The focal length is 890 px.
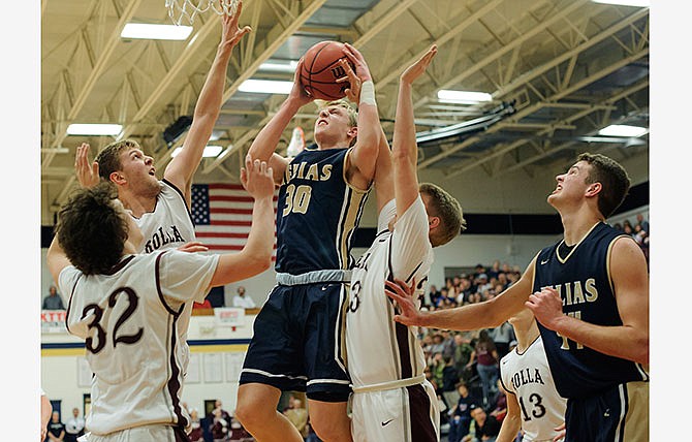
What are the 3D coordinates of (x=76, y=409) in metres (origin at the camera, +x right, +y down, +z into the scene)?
(-5.73, 4.02, 19.03)

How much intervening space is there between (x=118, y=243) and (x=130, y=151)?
131cm

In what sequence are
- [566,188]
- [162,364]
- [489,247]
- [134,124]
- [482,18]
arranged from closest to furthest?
[162,364] → [566,188] → [482,18] → [134,124] → [489,247]

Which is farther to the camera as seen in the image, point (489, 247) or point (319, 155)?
point (489, 247)

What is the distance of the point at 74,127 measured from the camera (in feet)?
65.1

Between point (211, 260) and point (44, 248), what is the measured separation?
21.9 metres

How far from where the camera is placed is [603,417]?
12.7 ft

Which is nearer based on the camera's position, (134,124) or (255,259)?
(255,259)

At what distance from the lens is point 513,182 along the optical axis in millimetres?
27359

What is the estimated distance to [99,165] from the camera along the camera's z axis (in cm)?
470

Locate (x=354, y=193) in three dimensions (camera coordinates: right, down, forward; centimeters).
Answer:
(5, -15, 484)

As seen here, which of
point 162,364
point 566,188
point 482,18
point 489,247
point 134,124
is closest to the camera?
point 162,364

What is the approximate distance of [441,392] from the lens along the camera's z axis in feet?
57.5

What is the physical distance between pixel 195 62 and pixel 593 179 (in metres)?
14.6

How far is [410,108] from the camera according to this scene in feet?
14.7

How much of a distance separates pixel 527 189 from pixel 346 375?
2360cm

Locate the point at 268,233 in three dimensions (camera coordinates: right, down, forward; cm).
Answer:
(-32, 5, 364)

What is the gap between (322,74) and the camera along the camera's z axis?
5.06 metres

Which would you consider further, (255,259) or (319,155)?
(319,155)

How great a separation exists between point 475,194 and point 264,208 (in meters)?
23.8

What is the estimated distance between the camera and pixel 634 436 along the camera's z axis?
383 centimetres

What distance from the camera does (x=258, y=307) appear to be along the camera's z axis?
80.2 feet

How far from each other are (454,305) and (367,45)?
742cm
